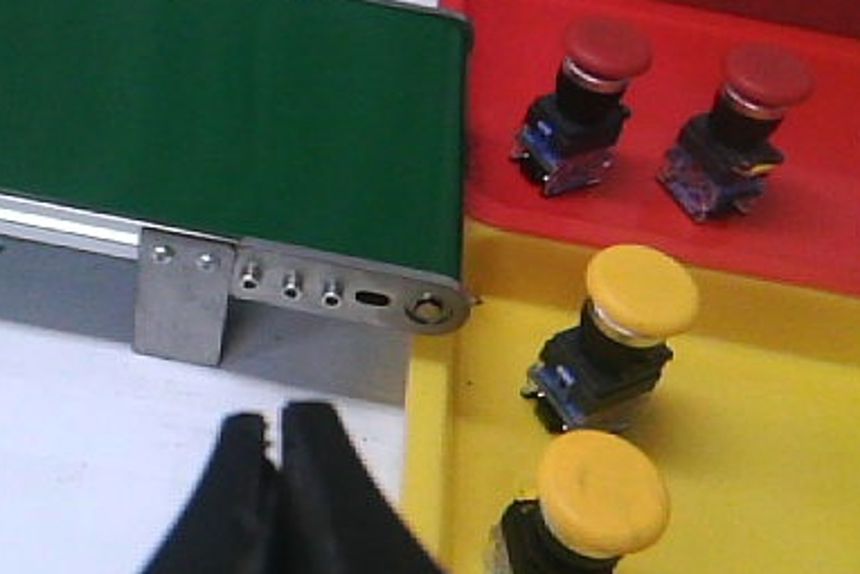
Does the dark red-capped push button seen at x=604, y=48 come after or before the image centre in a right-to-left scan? Before
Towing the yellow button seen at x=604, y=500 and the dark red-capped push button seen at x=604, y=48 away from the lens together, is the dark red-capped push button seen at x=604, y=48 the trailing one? No
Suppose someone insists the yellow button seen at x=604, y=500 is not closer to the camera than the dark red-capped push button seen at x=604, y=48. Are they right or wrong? Wrong
